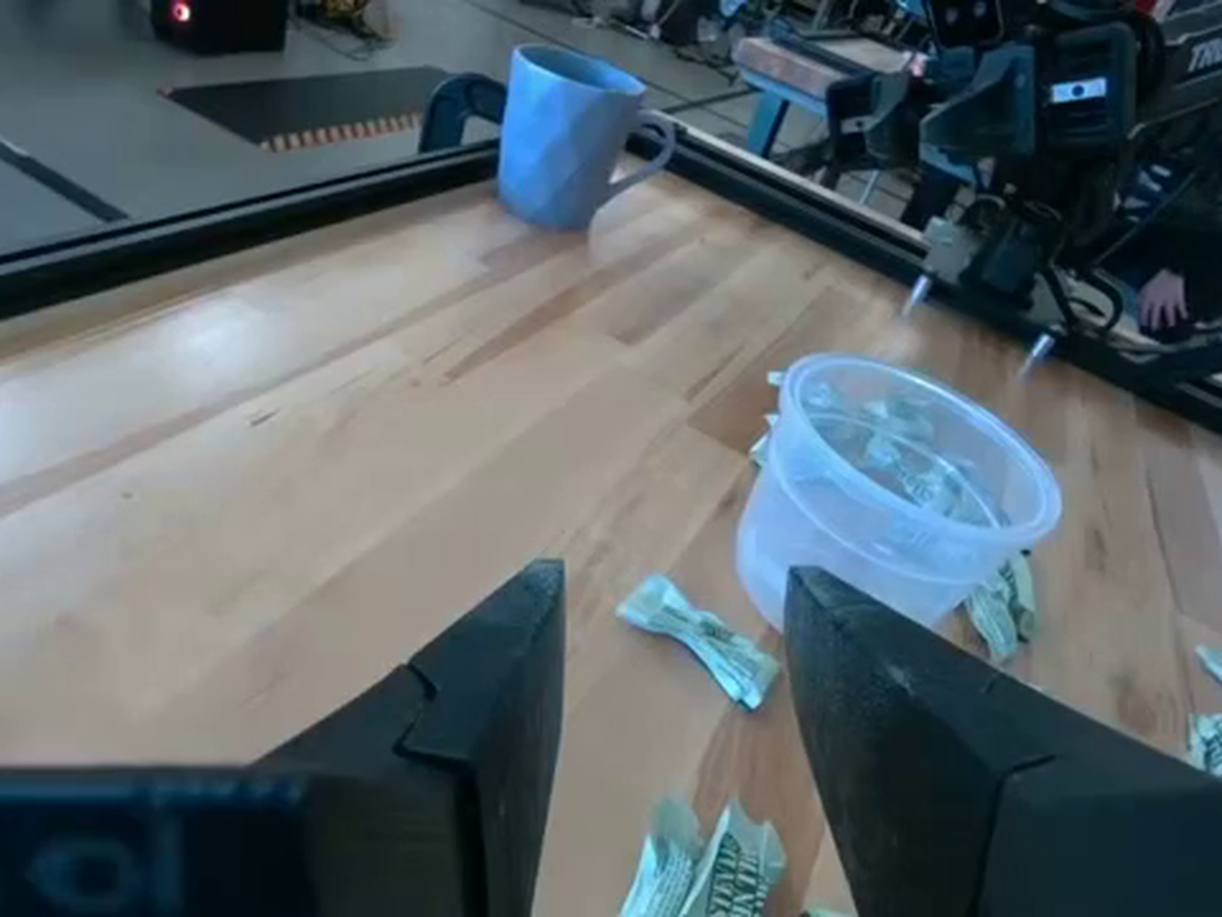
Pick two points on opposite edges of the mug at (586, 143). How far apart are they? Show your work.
Actual size ≈ 11.7 cm
Opposite edges: (574, 228), (599, 62)
Size in the image = √((599 - 574)² + (228 - 62)²) = 168 px
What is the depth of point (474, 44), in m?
4.790
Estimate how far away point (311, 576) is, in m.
0.277
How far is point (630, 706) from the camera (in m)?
0.273
